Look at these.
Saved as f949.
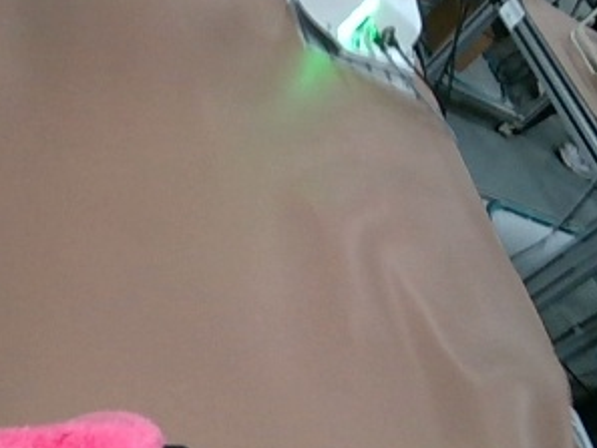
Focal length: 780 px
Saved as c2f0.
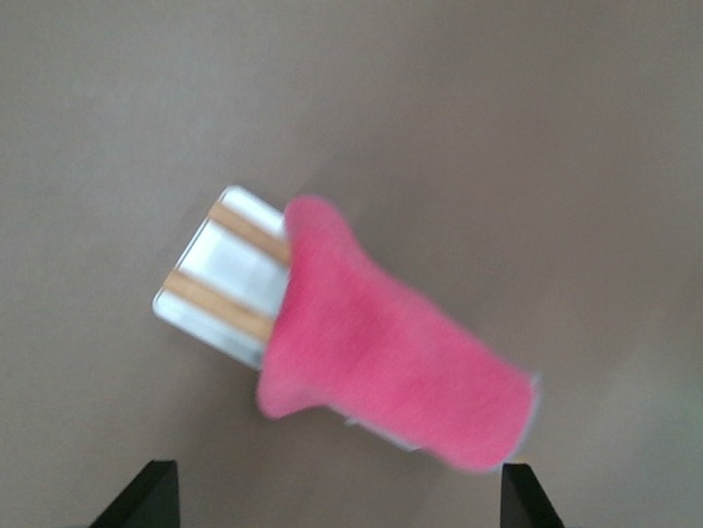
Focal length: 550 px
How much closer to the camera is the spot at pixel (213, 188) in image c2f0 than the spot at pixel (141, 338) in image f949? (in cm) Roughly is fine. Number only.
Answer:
22
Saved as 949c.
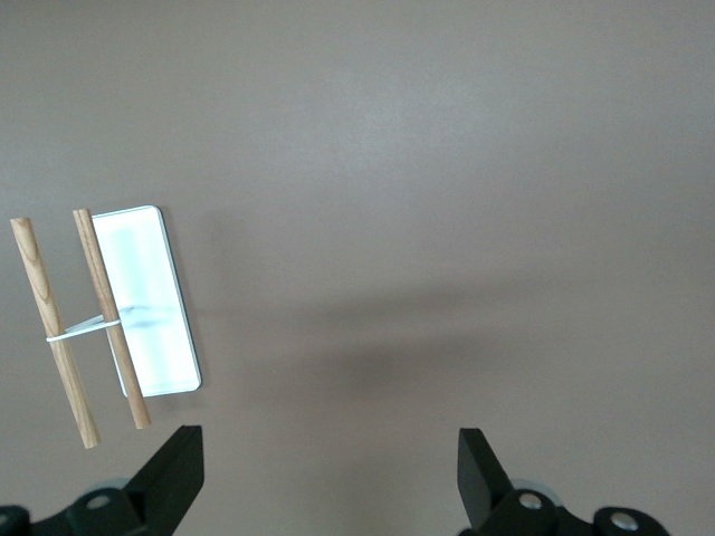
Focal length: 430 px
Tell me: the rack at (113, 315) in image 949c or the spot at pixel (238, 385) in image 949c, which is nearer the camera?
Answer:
rack at (113, 315) in image 949c
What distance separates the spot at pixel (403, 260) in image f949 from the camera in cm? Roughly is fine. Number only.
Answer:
92
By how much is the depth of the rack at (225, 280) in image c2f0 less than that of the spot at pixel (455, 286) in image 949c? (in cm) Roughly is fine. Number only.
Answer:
12
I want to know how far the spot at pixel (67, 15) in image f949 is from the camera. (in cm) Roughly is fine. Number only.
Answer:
82
